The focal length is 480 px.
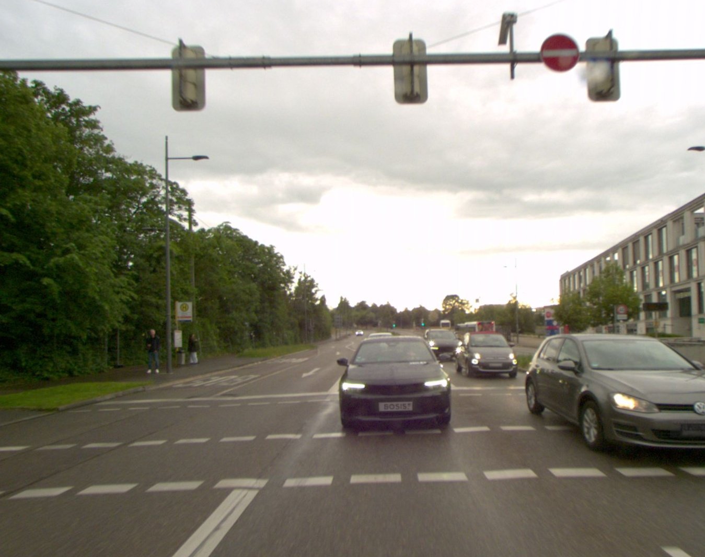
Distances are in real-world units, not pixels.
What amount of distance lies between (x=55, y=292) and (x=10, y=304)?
4.55 feet

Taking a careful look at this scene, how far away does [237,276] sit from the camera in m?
48.5

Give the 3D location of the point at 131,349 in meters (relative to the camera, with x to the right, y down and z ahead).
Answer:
(-11.57, 3.94, 25.95)

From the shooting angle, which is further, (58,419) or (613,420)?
(58,419)

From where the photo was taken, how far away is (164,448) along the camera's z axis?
24.3 feet

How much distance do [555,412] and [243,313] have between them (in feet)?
122

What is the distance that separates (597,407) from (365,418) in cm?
311

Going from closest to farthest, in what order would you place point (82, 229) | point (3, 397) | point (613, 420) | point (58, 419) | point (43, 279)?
point (613, 420), point (58, 419), point (3, 397), point (43, 279), point (82, 229)

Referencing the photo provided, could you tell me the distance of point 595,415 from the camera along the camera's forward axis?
5.47 m

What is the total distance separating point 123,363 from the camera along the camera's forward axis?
24601 millimetres

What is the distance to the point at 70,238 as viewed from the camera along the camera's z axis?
20.2 m

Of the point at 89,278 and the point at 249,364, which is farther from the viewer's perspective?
the point at 249,364

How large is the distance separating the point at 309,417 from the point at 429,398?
2.71 meters

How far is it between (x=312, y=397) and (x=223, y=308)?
110ft

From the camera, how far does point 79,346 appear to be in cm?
2063

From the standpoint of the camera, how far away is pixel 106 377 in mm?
19687

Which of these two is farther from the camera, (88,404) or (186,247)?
(186,247)

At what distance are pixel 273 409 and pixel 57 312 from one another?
46.0 feet

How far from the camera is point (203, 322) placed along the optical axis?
3802 centimetres

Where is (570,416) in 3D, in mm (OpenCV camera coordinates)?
(2943, 1847, 5997)

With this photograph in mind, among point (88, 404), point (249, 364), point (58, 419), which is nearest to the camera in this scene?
point (58, 419)

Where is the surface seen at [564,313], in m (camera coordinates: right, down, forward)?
(18.59, 3.14, 39.93)

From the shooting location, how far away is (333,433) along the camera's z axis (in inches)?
302
